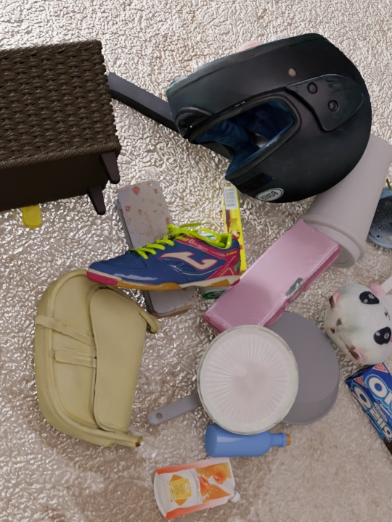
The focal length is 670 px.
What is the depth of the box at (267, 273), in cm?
103.6
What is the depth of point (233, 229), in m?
1.088
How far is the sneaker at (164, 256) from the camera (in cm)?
95.5
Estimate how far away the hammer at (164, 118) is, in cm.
115.8
